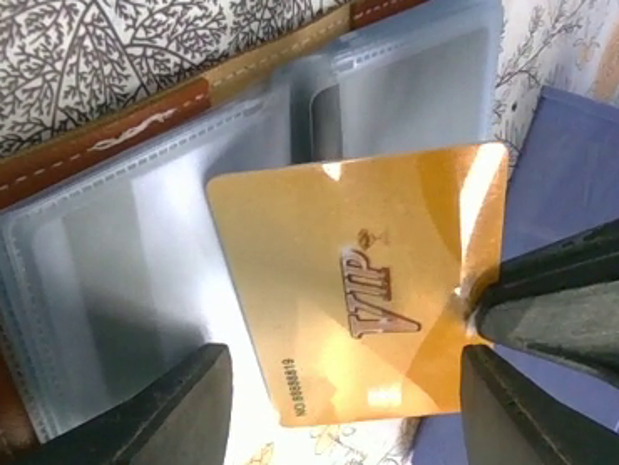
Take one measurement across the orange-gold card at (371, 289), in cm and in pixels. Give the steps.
True span ≈ 5.3 cm
Opposite edges: (241, 305), (495, 274)
Span in the image = √((495 - 241)² + (305 - 274)²) = 256 px
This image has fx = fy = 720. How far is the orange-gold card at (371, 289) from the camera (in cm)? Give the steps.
Depth = focal length × true span / span in the image = 720 × 5.3 / 256 = 14.9 cm
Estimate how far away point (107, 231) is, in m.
0.11
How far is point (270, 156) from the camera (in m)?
0.14
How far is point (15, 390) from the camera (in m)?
0.12
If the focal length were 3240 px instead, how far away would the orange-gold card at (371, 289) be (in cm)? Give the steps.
Depth = focal length × true span / span in the image = 3240 × 5.3 / 256 = 67.1 cm
